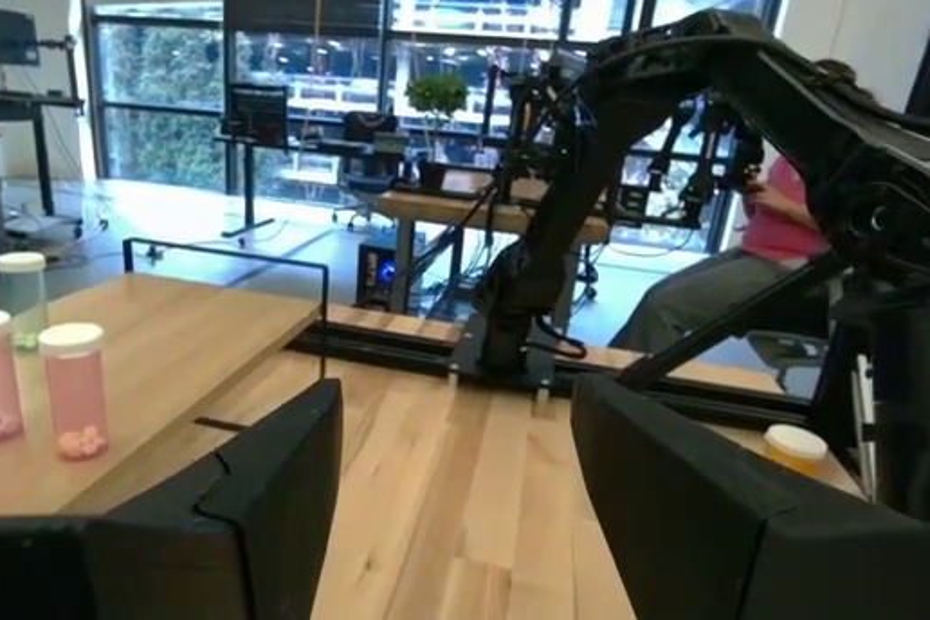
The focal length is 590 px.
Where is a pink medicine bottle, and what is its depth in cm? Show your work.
Location: (69, 341)
Endpoints: (69, 323), (77, 458)
Size in the image = sqrt((77 - 69)^2 + (458 - 323)^2) = 135 px
Physical size: about 6.5 cm
Depth = focal length * physical size / size in the image = 590 * 6.5 / 135 = 28.4 cm
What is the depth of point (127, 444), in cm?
29.4
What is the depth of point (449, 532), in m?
0.466
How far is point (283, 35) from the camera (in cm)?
434.1
